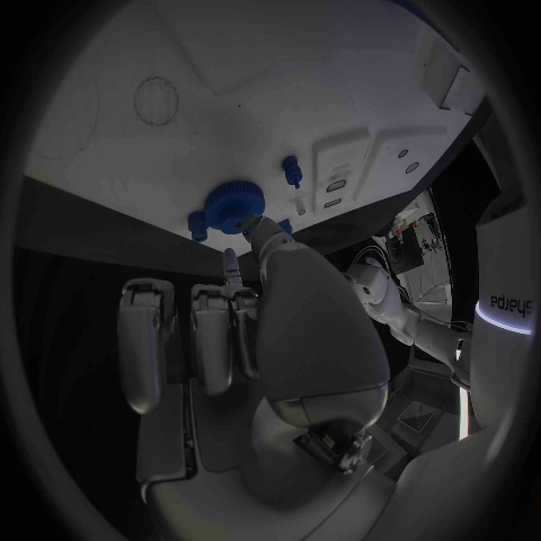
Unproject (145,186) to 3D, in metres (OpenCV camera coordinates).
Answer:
(-0.095, -0.053, 0.089)

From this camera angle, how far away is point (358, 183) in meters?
0.162

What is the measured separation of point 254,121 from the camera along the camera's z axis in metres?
0.079

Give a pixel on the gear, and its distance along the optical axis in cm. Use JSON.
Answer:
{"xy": [234, 205], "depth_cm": 13.3}

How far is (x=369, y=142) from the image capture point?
0.099 meters

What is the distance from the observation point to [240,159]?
10.5cm

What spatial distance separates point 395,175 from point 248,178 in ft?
0.650

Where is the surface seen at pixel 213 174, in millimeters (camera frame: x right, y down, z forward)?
(-43, -62, 109)

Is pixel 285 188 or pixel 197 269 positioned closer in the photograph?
pixel 285 188

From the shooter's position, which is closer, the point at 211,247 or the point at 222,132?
the point at 222,132

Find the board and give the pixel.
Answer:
[135, 102]

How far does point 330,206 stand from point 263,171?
4.86 inches

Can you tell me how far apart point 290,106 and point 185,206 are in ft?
0.374

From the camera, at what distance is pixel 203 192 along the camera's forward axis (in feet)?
0.400

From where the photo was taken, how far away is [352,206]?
23.4cm

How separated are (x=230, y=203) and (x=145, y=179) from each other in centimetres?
7.4

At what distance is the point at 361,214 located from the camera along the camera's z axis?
0.290 m

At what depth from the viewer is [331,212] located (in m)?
0.233

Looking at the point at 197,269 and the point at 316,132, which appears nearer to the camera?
the point at 316,132
